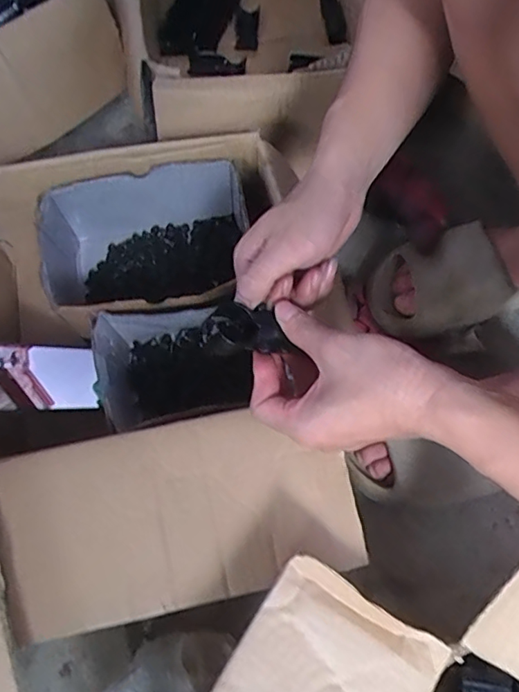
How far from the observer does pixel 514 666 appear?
35.7 cm

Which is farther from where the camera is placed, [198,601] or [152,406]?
[152,406]

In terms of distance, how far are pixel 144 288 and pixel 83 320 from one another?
0.09 meters

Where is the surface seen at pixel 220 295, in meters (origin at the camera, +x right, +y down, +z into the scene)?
(-0.038, -0.048, 0.508)

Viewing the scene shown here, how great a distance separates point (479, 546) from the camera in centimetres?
52.1

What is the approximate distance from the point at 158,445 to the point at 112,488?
0.05m

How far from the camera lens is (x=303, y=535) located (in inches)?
15.90

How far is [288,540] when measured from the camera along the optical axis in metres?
0.40

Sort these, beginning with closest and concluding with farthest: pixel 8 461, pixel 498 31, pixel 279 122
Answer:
pixel 498 31, pixel 8 461, pixel 279 122

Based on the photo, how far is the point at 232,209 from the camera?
2.034 ft

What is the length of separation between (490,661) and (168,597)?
23.0cm

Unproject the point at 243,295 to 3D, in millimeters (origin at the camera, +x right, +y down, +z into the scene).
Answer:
(-11, -35, 367)

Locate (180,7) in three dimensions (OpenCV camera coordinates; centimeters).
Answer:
(-11.3, -48.9, 75.9)

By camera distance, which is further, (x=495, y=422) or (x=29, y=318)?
(x=29, y=318)

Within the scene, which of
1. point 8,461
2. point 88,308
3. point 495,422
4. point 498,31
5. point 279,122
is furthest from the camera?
point 279,122

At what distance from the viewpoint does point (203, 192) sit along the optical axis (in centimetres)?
58.9

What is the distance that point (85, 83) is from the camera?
710 millimetres

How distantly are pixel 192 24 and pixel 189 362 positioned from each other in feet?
1.71

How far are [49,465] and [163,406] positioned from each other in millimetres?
147

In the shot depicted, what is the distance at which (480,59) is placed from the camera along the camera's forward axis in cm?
35.6

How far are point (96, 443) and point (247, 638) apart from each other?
0.612 ft

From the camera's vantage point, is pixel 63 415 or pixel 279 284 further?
pixel 63 415

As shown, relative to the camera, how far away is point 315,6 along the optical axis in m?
0.76
